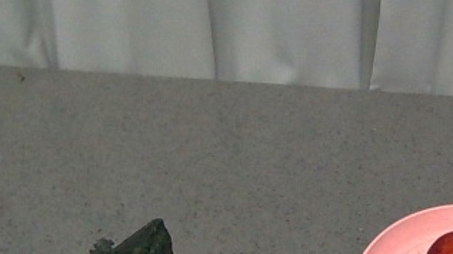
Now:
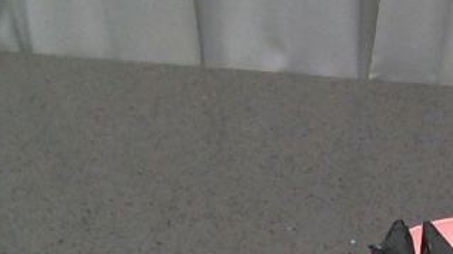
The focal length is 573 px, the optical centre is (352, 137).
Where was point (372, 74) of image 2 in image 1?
[372, 85]
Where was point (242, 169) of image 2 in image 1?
[258, 168]
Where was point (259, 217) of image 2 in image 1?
[275, 209]
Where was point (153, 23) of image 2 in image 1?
[172, 40]
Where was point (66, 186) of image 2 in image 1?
[100, 184]
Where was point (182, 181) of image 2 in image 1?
[204, 179]
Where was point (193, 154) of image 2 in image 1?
[213, 156]
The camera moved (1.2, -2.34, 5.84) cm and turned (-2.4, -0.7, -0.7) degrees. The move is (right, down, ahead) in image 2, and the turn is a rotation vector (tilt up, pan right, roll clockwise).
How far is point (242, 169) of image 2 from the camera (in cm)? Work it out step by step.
In image 1: (258, 168)
Lens distortion: small
With the camera's turn undone = (258, 168) rotated by (2.4, 0.7, 0.7) degrees = (265, 143)
Parallax in y = 143 - 169 = -26 px
Pixels from centre = 143 - 137 = 6 px
Depth = (focal length · move down - pixels from centre · move ahead) / parallax = (573 · (-2.34) - 6 · 5.84) / (-26) = (-1340.82 - 35.04) / (-26) = -1375.86 / (-26) = 52.9 cm
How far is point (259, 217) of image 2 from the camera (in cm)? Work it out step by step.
In image 1: (275, 209)
Lens distortion: small
With the camera's turn undone = (275, 209) rotated by (2.4, 0.7, 0.7) degrees = (282, 184)
Parallax in y = 184 - 217 = -33 px
Pixels from centre = 184 - 137 = 47 px
Depth = (focal length · move down - pixels from centre · move ahead) / parallax = (573 · (-2.34) - 47 · 5.84) / (-33) = (-1340.82 - 274.48) / (-33) = -1615.3 / (-33) = 48.9 cm
